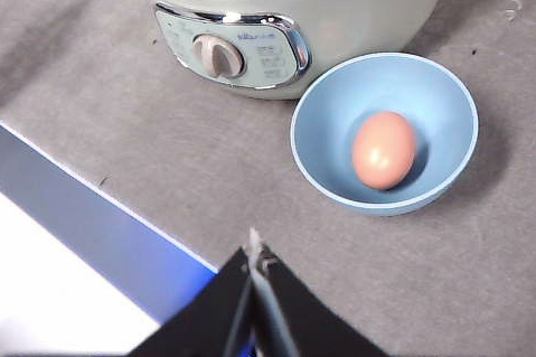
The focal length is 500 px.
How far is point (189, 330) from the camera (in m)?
0.09
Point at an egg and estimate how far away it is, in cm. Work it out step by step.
Location: (384, 144)
Edges: (371, 187), (395, 114)
Apparent size = sqrt((395 - 371)^2 + (187 - 114)^2) = 77 px
True size: about 5.5 cm
Distance = focal length * true size / apparent size = 500 * 5.5 / 77 = 35.7 cm
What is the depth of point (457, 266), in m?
0.34
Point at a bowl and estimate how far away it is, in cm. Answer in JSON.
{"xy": [408, 84], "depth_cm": 36.9}
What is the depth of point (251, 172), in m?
0.41
